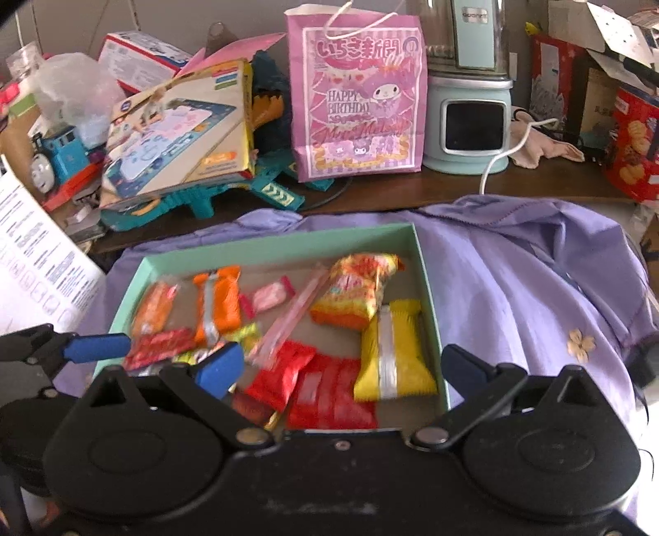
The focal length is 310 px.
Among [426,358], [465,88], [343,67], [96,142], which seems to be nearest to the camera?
[426,358]

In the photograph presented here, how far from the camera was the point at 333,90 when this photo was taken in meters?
0.35

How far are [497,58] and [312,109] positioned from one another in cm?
29.5

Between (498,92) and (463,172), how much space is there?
0.16m

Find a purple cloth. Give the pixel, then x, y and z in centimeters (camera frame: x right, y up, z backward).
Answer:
(514, 288), at (20.7, -2.0, -32.3)

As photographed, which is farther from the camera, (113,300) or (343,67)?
(113,300)

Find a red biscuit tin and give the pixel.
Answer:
(636,144)

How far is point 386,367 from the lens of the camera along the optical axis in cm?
25.2

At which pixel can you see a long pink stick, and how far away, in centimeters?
(288,319), 31.3 centimeters

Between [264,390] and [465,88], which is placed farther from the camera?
[465,88]

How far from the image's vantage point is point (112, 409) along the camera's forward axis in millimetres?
53

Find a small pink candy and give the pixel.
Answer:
(270, 296)

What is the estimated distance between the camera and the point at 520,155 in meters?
0.49

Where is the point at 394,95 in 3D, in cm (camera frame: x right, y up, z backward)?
(7.6, 25.1, -38.0)

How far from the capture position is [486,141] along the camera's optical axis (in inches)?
17.13

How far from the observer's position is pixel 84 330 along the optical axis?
37.8 centimetres

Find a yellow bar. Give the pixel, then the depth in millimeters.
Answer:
(393,351), 263 millimeters

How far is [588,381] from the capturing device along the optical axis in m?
0.06

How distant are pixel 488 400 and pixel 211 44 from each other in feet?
2.81

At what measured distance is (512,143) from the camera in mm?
482

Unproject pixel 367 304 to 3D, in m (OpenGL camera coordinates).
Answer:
(0.024, -0.030, -0.286)

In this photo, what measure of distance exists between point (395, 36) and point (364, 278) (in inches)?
12.17

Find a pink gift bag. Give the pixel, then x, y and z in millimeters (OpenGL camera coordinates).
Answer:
(356, 95), at (20, 238, -364)
